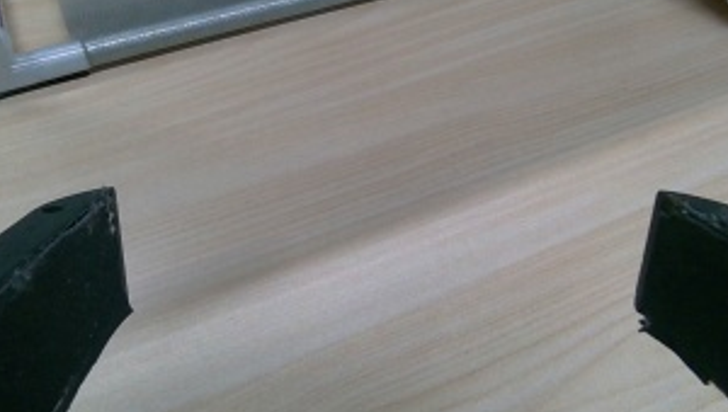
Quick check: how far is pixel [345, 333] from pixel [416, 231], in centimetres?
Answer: 4
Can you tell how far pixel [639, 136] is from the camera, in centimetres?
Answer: 20
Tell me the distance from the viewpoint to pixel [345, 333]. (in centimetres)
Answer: 15
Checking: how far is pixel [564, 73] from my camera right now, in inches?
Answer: 9
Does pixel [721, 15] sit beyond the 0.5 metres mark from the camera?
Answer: no
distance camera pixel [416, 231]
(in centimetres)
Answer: 17
